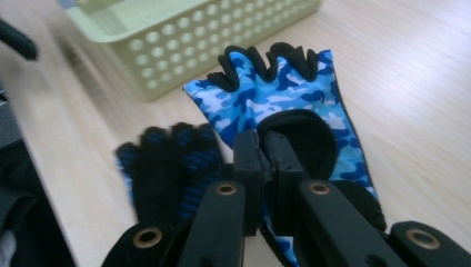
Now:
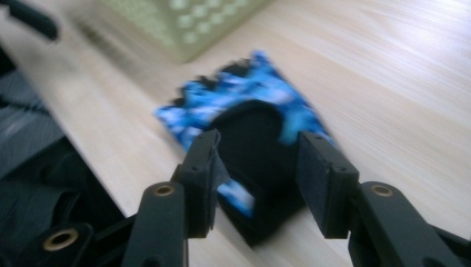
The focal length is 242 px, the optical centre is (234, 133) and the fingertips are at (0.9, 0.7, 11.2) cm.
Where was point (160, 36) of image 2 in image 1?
[127, 78]
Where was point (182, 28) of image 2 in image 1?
[146, 77]
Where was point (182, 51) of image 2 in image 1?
[145, 94]
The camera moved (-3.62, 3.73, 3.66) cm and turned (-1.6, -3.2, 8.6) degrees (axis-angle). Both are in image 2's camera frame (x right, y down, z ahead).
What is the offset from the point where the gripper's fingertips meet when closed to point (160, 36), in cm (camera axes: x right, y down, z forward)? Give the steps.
Match in image 1: (127, 78)
Lens distortion: small
With the camera's turn undone = (127, 78) rotated by (1.6, 3.2, -8.6) degrees = (135, 88)
Shift in y = 88 - 36 = 52 px
Pixels from centre = 88 - 133 = -45 px
Depth = (focal length · move down - pixels from centre · move ahead) / shift = (242 · 3.73 - (-45) · 3.66) / 52 = (902.66 - (-164.7)) / 52 = 1067.36 / 52 = 20.5 cm
Right of the camera = (x - centre x) · depth / focal length = (160 - 234) · 20.5 / 242 = -6.3 cm
Down from the camera = (y - centre y) · depth / focal length = (36 - 133) · 20.5 / 242 = -8.2 cm
Offset = (right, down, depth) - fingertips = (-6.3, -8.2, 20.5) - (0.9, 0.7, 11.2) = (-7.2, -8.9, 9.3) cm
Would the fingertips close on that exact spot? no
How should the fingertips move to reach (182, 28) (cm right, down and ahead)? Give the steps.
Match in image 1: (146, 77)
Lens distortion: small
With the camera's turn undone = (146, 77) rotated by (1.6, 3.2, -8.6) degrees = (153, 84)
Shift in y = 84 - 28 = 56 px
Pixels from centre = 84 - 133 = -49 px
Depth = (focal length · move down - pixels from centre · move ahead) / shift = (242 · 3.73 - (-49) · 3.66) / 56 = (902.66 - (-179.34)) / 56 = 1082 / 56 = 19.3 cm
Right of the camera = (x - centre x) · depth / focal length = (182 - 234) · 19.3 / 242 = -4.1 cm
Down from the camera = (y - centre y) · depth / focal length = (28 - 133) · 19.3 / 242 = -8.4 cm
Offset = (right, down, depth) - fingertips = (-4.1, -8.4, 19.3) - (0.9, 0.7, 11.2) = (-5.0, -9.1, 8.1) cm
Would the fingertips close on that exact spot? no
